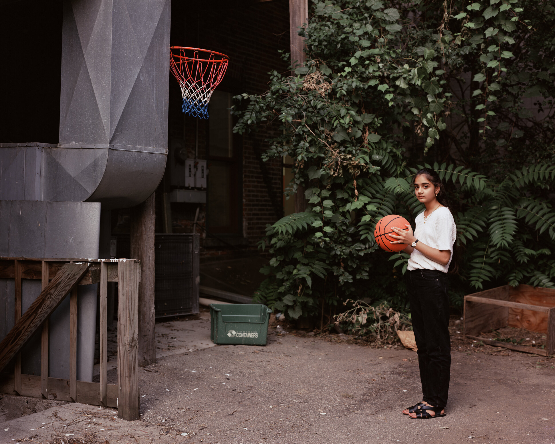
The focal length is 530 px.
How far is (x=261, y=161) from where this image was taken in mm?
10664

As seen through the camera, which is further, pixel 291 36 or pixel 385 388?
pixel 291 36

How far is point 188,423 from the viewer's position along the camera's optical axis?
393 cm

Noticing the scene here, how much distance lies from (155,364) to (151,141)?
223 cm

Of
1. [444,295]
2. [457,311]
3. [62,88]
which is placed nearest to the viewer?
[444,295]

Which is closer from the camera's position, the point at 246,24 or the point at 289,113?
the point at 289,113

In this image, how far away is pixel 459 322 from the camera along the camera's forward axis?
23.6 feet

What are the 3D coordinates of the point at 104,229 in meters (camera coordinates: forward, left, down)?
(5.55, 1.83, 0.08)

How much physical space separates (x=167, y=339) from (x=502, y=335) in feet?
13.9

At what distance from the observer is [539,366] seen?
5.50m

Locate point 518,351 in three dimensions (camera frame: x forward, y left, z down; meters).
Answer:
(6.04, -2.78, 1.49)

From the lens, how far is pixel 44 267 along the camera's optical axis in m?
4.22

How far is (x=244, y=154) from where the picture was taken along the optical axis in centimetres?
1024

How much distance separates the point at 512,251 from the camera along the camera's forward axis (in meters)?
7.00

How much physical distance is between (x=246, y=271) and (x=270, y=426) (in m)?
5.66

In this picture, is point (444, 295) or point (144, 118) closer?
point (444, 295)

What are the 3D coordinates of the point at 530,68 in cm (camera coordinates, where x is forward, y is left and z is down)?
(709, -341, -208)

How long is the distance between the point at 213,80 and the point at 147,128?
213cm

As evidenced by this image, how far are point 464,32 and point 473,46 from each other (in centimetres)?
21

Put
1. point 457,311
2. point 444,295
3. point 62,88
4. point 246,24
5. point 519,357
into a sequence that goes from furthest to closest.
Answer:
point 246,24
point 457,311
point 519,357
point 62,88
point 444,295

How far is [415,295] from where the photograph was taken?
4.11m

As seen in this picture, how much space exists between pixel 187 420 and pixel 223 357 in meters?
1.71

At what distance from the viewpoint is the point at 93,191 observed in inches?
174
